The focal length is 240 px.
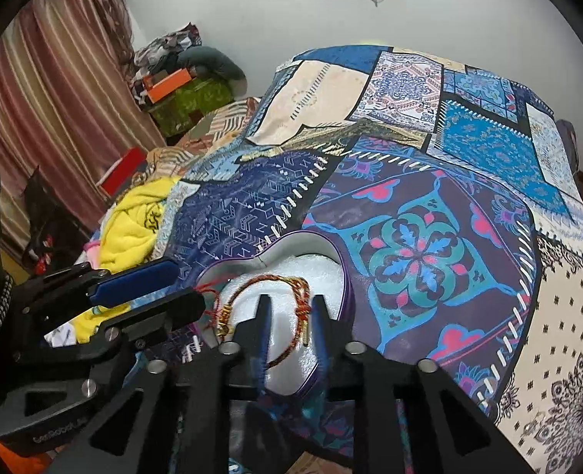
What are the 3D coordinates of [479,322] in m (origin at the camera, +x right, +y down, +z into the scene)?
(0.120, 0.053, 0.109)

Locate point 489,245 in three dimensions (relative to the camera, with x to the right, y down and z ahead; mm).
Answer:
(142, 4, 127)

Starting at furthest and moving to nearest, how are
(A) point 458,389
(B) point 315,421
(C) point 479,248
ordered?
(C) point 479,248 > (B) point 315,421 > (A) point 458,389

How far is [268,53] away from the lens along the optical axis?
1.155m

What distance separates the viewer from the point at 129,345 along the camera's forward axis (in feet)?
0.238

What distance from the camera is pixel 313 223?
0.612 ft

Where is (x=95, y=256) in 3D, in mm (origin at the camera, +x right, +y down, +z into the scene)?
(-529, 47, 479)

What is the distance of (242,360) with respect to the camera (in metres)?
0.072

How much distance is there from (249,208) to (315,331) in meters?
0.148

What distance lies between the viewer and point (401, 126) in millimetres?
343

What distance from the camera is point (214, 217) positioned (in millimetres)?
214

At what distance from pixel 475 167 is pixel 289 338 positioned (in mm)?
285

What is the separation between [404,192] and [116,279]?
208mm

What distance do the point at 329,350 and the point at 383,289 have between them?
0.083 meters

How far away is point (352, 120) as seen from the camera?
0.392 m

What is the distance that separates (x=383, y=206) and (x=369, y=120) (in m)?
0.237

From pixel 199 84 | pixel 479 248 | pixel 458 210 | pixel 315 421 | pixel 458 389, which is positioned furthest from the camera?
pixel 199 84

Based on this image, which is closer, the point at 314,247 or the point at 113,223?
the point at 314,247

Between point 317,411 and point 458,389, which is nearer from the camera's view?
point 458,389

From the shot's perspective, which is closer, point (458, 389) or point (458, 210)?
point (458, 389)

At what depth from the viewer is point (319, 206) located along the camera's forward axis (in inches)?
7.55

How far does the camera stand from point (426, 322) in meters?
0.124

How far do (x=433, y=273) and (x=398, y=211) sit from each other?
5.4 centimetres
